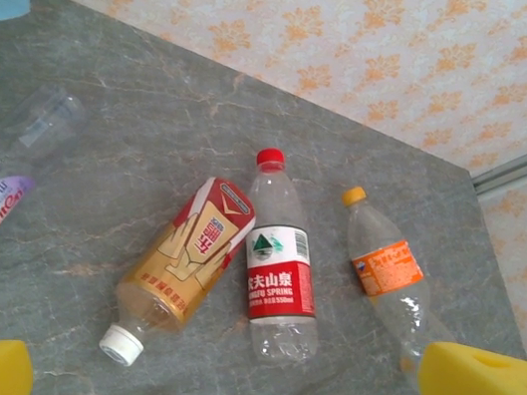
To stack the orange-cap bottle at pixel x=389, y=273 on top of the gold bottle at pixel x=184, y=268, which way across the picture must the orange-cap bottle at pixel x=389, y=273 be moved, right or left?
Left
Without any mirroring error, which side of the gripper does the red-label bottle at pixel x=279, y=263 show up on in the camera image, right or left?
Right
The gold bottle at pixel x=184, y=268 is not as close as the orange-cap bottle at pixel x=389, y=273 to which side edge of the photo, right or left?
Right
